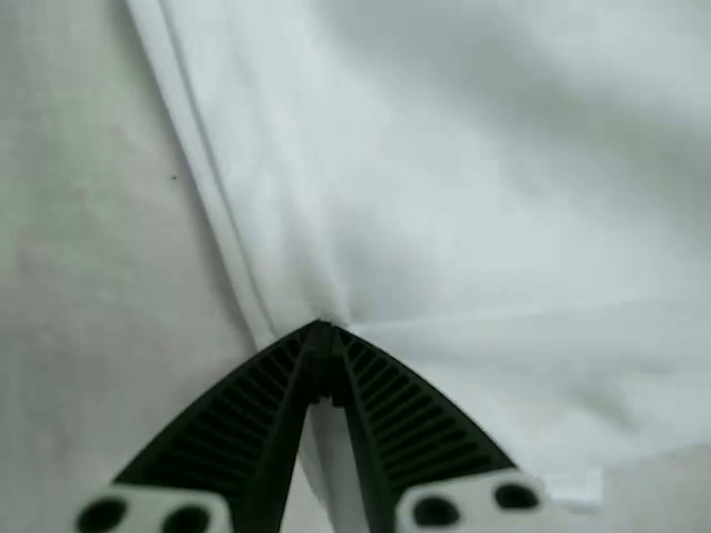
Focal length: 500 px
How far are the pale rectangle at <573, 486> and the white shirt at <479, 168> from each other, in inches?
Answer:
about 3.4 in
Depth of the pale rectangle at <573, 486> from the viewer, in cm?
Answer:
about 13.1 cm
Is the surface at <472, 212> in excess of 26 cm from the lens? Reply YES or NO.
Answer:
NO
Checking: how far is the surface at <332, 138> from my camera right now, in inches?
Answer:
about 4.7 in
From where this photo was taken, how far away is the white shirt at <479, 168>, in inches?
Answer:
about 4.8 in
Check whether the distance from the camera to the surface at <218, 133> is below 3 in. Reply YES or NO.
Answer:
NO
